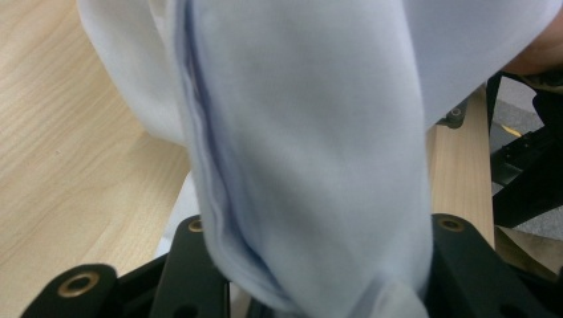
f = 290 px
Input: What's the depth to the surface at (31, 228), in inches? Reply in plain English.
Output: The camera is separated from the surface at (31, 228) by 5.6 inches.
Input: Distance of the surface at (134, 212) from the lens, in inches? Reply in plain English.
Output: The z-distance from the camera to the surface at (134, 212) is 6.2 inches.
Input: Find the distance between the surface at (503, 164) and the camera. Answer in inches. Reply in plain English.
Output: The camera is separated from the surface at (503, 164) by 45.1 inches.
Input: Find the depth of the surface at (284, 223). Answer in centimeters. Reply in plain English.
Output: The camera is separated from the surface at (284, 223) by 6.0 centimeters.
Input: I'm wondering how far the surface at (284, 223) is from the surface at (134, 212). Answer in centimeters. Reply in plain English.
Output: distance from the surface at (134, 212) to the surface at (284, 223) is roughly 12.9 centimeters
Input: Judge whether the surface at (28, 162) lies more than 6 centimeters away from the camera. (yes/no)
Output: yes
